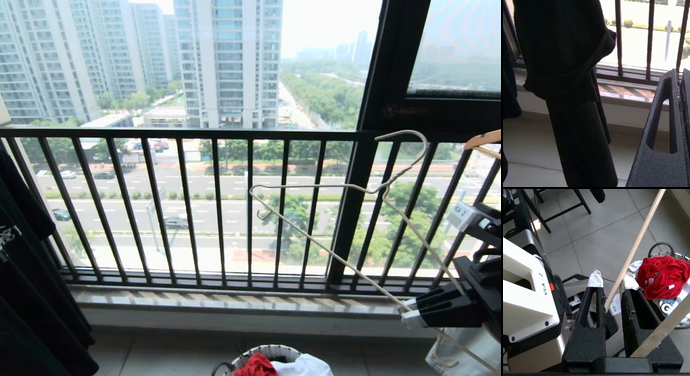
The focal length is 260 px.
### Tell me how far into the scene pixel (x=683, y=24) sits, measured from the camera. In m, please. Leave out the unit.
0.97

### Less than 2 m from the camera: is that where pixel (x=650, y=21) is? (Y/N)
Y.

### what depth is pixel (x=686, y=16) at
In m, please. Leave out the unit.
0.95

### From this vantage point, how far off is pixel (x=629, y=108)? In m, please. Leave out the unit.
1.26

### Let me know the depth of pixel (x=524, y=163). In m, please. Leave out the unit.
1.40

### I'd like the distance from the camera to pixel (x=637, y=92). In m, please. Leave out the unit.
1.24

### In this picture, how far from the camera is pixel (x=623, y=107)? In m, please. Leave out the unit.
1.28

